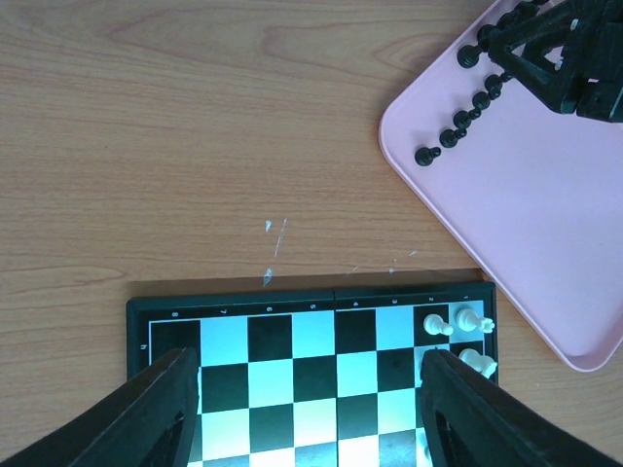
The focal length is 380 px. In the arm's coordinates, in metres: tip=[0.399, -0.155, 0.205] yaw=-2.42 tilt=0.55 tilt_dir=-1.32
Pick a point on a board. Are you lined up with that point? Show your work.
Board: at (310, 381)
Where the gripper would land: (242, 297)
Offset right in the picture ≈ 0.049 m
Offset up in the picture ≈ -0.061 m
Picture right, in the arm's axes = (cos(yaw), sin(yaw)) = (cos(-2.42), sin(-2.42)) = (-0.751, -0.661)
Picture up, in the arm's axes = (-sin(yaw), cos(yaw)) = (0.661, -0.751)
Move = offset right · picture right + offset up · picture up = 0.049 · (-0.751, -0.661) + (-0.061) · (0.661, -0.751) = (-0.077, 0.013) m
Goal = tip + move = (0.399, -0.155) + (-0.077, 0.013) = (0.322, -0.142) m
Length of the move = √((-0.077)² + 0.013²) = 0.078 m
Lined up (within 0.02 m)? 0.078 ≥ 0.02, so no
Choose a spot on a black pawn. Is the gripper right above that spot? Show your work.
Black pawn: at (468, 57)
Where the gripper would land: (242, 297)
Offset right in the picture ≈ 0.186 m
Offset up in the picture ≈ 0.196 m
Picture right, in the arm's axes = (cos(yaw), sin(yaw)) = (cos(-2.42), sin(-2.42)) = (-0.751, -0.661)
Picture up, in the arm's axes = (-sin(yaw), cos(yaw)) = (0.661, -0.751)
Move = offset right · picture right + offset up · picture up = 0.186 · (-0.751, -0.661) + 0.196 · (0.661, -0.751) = (-0.010, -0.270) m
Goal = tip + move = (0.399, -0.155) + (-0.010, -0.270) = (0.389, -0.425) m
Length of the move = √((-0.010)² + (-0.270)²) = 0.270 m
Lined up (within 0.02 m)? 0.270 ≥ 0.02, so no
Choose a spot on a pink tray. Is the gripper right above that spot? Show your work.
Pink tray: at (527, 192)
Where the gripper would land: (242, 297)
Offset right in the picture ≈ 0.254 m
Offset up in the picture ≈ 0.087 m
Picture right, in the arm's axes = (cos(yaw), sin(yaw)) = (cos(-2.42), sin(-2.42)) = (-0.751, -0.661)
Picture up, in the arm's axes = (-sin(yaw), cos(yaw)) = (0.661, -0.751)
Move = offset right · picture right + offset up · picture up = 0.254 · (-0.751, -0.661) + 0.087 · (0.661, -0.751) = (-0.133, -0.233) m
Goal = tip + move = (0.399, -0.155) + (-0.133, -0.233) = (0.266, -0.388) m
Length of the move = √((-0.133)² + (-0.233)²) = 0.268 m
Lined up (within 0.02 m)? 0.268 ≥ 0.02, so no
